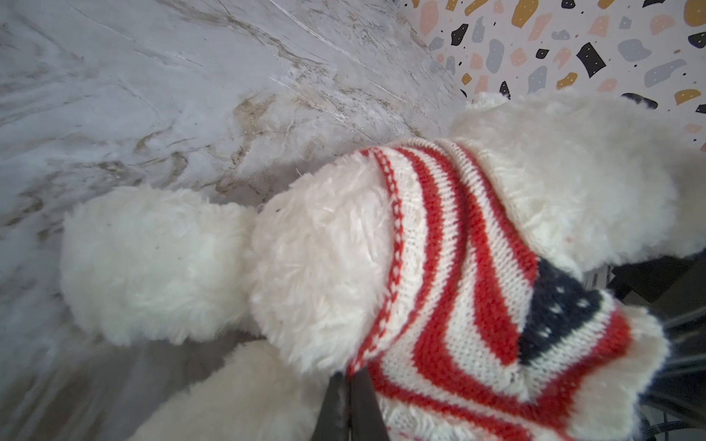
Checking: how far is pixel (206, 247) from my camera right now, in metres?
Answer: 0.098 m
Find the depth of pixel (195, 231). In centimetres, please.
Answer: 9.8 cm
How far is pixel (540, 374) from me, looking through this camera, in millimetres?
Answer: 81 mm
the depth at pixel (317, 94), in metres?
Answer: 0.281 m
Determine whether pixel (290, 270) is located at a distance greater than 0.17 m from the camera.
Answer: no
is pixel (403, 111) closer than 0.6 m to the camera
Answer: yes
